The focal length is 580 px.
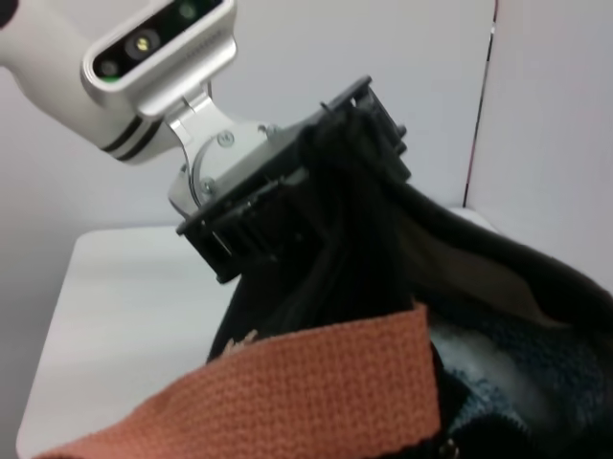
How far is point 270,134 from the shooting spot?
0.262m

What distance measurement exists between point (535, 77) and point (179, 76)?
1.863 feet

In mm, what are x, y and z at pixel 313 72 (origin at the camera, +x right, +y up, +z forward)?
(1, 215, 783)

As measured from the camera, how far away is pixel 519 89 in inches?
30.05

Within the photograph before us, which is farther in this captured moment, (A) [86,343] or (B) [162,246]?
(B) [162,246]

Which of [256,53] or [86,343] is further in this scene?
[256,53]

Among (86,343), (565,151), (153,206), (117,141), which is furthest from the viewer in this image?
(153,206)

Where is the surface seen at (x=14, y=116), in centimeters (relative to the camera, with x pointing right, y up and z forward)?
(-36.6, 14.2, 71.9)

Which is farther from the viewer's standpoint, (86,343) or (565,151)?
(565,151)

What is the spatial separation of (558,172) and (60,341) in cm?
58.4

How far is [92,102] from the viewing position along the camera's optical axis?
32.2cm

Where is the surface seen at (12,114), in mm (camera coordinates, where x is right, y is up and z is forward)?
(-367, 144, 717)

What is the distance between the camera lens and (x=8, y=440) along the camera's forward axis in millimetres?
926

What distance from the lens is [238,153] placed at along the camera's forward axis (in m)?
0.263

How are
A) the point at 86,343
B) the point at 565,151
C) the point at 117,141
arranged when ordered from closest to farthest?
1. the point at 117,141
2. the point at 86,343
3. the point at 565,151

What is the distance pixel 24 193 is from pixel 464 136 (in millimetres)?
622

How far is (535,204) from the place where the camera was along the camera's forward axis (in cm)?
74.8

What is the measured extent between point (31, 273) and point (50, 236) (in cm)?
6.3

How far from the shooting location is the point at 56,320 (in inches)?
24.07

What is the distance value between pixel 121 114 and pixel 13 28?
0.235ft

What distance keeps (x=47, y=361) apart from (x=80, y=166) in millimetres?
302

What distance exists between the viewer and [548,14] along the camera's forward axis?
697 millimetres

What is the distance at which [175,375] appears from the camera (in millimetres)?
538
